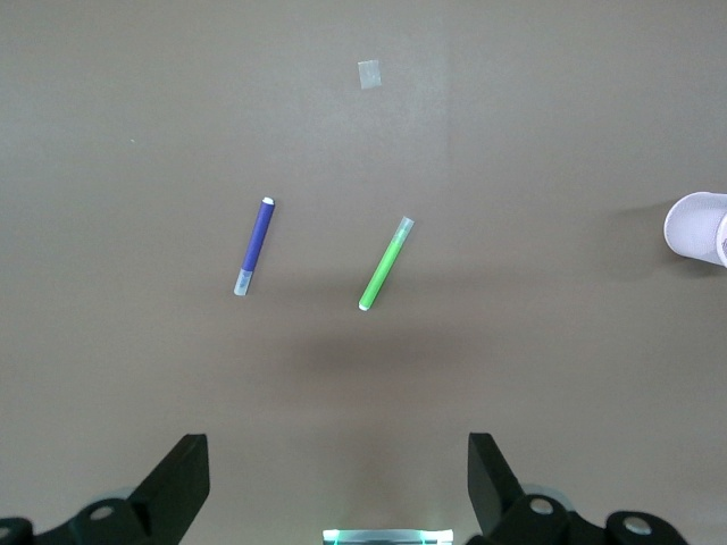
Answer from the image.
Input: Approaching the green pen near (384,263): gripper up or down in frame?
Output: up
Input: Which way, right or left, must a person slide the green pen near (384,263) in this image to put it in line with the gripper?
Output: left
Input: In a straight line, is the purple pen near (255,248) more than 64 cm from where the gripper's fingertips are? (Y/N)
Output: N
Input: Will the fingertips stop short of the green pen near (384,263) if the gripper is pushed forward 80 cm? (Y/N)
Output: N
